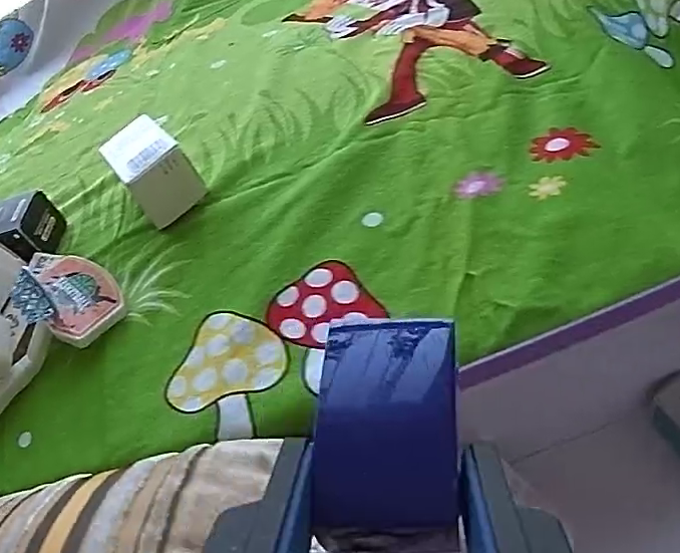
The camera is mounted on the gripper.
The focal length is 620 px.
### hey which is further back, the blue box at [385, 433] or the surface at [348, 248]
The surface at [348, 248].

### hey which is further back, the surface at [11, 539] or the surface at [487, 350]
The surface at [487, 350].

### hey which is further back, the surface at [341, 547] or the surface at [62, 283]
The surface at [62, 283].

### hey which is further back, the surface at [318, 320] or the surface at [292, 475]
The surface at [318, 320].

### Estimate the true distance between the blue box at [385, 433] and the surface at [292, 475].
0.8 in.

